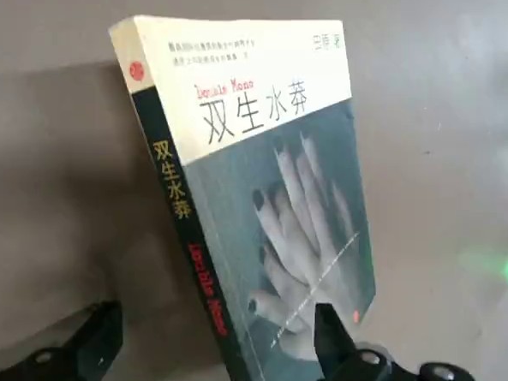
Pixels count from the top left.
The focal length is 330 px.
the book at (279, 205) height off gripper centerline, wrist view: 47 mm up
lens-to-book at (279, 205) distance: 165 mm
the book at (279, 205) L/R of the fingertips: Right
